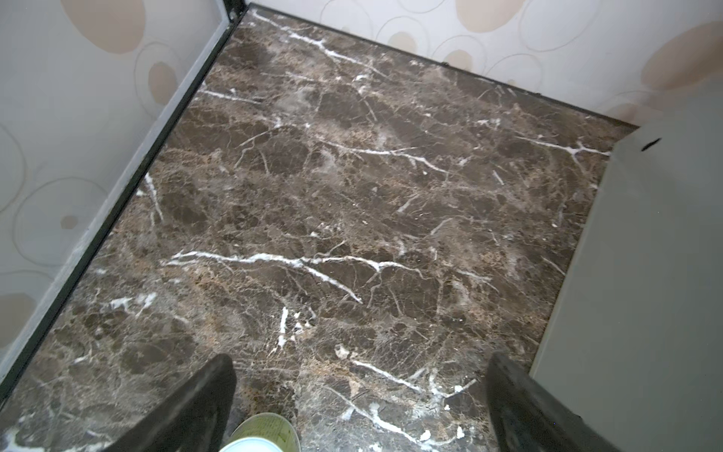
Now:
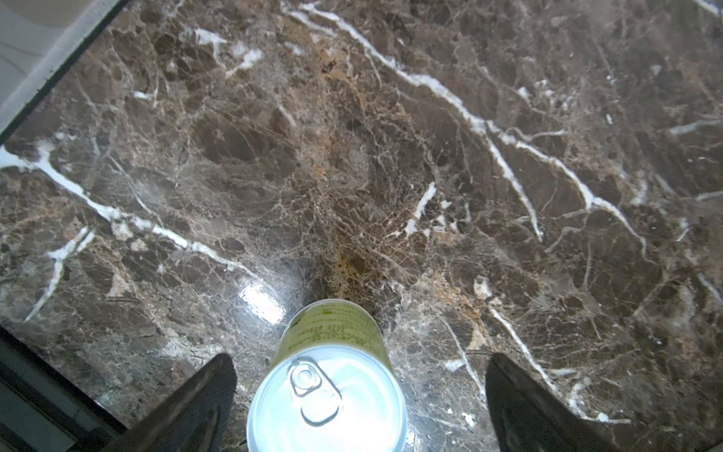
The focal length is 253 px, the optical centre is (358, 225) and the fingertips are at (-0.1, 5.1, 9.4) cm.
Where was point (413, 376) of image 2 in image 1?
[324, 440]
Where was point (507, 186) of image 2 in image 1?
[328, 285]
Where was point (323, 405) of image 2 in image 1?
out of view
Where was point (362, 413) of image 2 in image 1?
out of view
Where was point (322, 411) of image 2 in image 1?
out of view
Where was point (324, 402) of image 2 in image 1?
out of view
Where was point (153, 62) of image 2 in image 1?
[85, 335]
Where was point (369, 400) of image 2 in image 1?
out of view
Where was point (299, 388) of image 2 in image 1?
out of view
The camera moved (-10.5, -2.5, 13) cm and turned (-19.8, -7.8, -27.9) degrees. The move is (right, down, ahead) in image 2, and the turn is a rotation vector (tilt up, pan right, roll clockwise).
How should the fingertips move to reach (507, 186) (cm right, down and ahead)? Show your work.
Match in image 1: (328, 285)
Lens distortion: small
Without the rotation = (328, 285) rotated by (19.8, 7.8, 27.9) degrees = (359, 187)
Parallax in x = 359 - 507 = -148 px
Pixels from centre = 359 - 358 = 1 px
Depth = (focal length * move right - pixels from centre * move ahead) / parallax = (253 * (-10.5) - 1 * 13) / (-148) = (-2656.5 - 13) / (-148) = -2669.5 / (-148) = 18.0 cm
Right of the camera ≈ 10.6 cm
Down from the camera ≈ -2.6 cm
From the fingertips = (right, down, depth) - fingertips = (10.6, -2.6, 18.0) - (-0.1, 5.1, 9.4) = (10.7, -7.7, 8.6) cm
Between the fingers? no
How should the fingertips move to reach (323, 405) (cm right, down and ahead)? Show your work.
Match in image 1: out of view, so can't triangulate
Estimated depth ≈ 11.8 cm
Right of the camera ≈ -1.6 cm
Down from the camera ≈ 7.8 cm
From the fingertips = (right, down, depth) - fingertips = (-1.6, 7.8, 11.8) - (-0.1, 5.1, 9.4) = (-1.5, 2.7, 2.4) cm
Between the fingers? no
